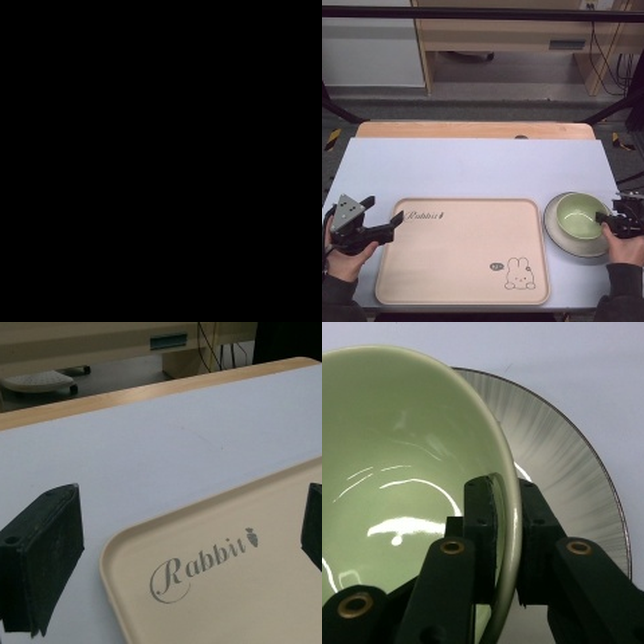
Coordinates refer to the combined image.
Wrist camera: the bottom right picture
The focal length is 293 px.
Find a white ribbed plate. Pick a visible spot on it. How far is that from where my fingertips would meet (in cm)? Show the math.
Where the fingertips would meet: pixel (496, 499), depth: about 11.2 cm
White ribbed plate: pixel (565, 471), depth: about 12.9 cm
Ahead = object depth - fingertip depth = 12.9 - 11.2 = 1.7 cm
Right of the fingertips: about 3.2 cm
Down from the fingertips: about -1.1 cm
Distance = sqrt(ahead^2 + right^2 + down^2) = sqrt(1.7^2 + 3.2^2 + (-1.1)^2) = 3.8 cm
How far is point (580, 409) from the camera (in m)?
0.158
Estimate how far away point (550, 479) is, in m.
0.135
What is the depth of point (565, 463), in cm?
12.8
